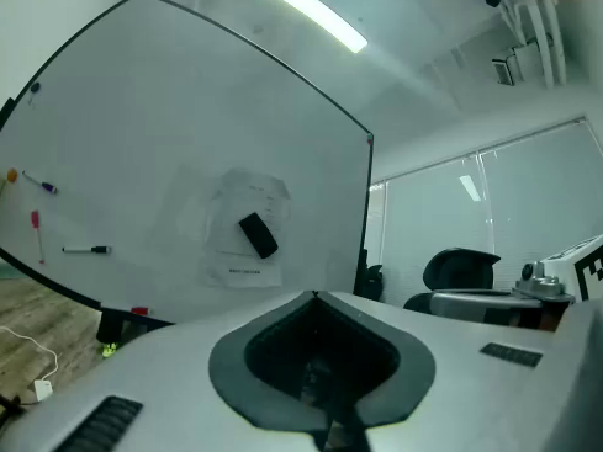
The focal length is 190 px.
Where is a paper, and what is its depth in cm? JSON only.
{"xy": [232, 262], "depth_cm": 43.7}
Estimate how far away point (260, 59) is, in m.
0.587
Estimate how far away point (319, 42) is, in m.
2.006
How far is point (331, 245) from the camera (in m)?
0.641
